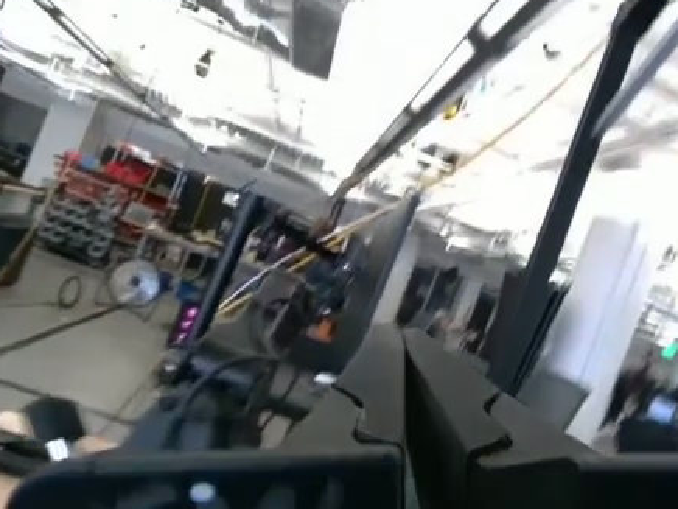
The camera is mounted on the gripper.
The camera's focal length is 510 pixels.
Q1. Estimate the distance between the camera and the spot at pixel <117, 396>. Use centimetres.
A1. 229

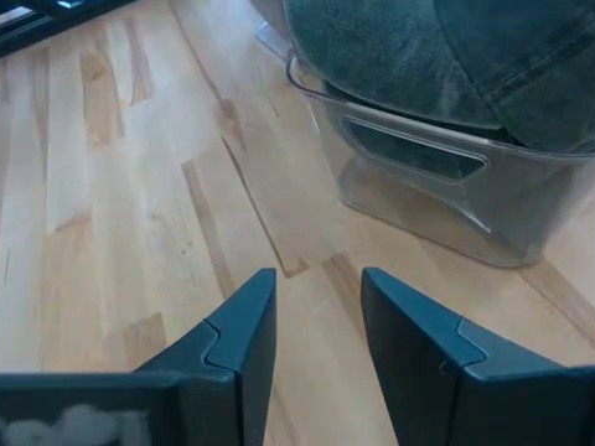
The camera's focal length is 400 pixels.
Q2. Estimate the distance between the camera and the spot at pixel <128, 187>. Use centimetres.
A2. 36

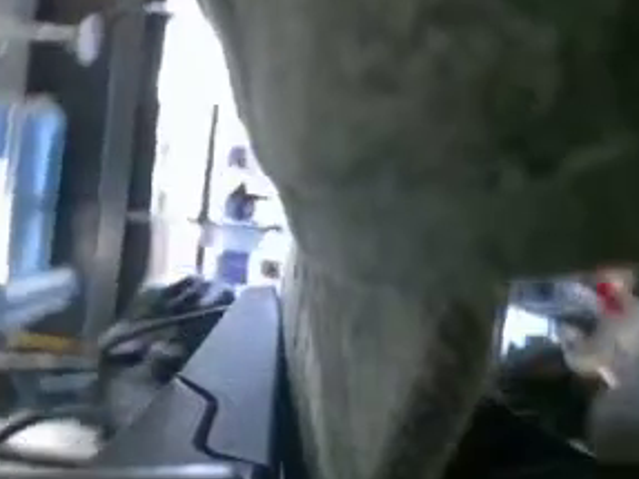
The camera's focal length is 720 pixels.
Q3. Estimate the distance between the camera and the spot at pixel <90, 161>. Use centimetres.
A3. 376

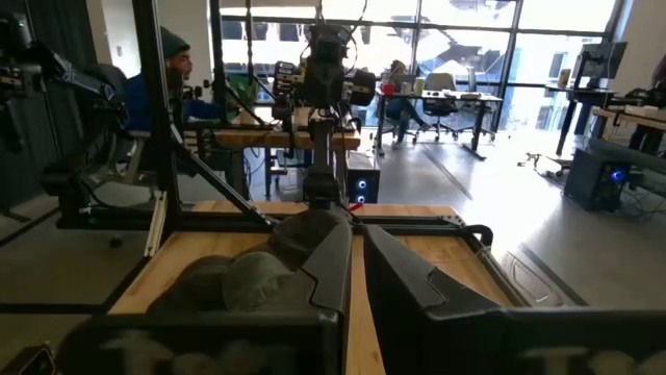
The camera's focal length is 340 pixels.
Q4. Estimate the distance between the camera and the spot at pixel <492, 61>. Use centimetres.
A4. 454

